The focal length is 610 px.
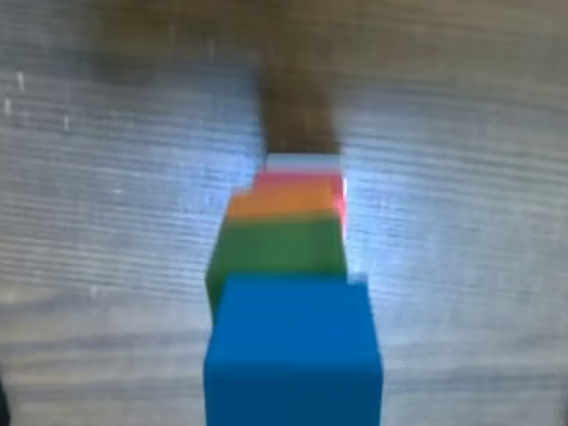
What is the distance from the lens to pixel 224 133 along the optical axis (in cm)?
20.5

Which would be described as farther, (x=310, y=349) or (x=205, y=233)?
(x=205, y=233)

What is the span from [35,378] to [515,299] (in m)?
0.189

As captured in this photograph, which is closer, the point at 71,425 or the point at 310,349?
the point at 310,349

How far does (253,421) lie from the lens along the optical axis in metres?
0.104

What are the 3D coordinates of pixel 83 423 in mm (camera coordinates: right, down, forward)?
(-83, 87, 249)

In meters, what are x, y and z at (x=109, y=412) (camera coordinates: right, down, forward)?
(-0.071, 0.081, 0.247)

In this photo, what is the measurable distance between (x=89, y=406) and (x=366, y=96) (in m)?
0.165

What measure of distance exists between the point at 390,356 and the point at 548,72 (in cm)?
11.8

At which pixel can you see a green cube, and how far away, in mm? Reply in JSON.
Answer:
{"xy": [279, 249], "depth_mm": 135}

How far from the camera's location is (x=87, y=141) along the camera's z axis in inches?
8.14

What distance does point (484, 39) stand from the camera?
191 mm

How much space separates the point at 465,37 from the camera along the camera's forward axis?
192 millimetres

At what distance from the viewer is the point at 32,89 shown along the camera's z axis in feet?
0.660

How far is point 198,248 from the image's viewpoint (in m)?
0.220

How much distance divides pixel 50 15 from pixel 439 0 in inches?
4.87

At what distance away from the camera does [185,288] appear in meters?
0.226

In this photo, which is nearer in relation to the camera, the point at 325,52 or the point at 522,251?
the point at 325,52
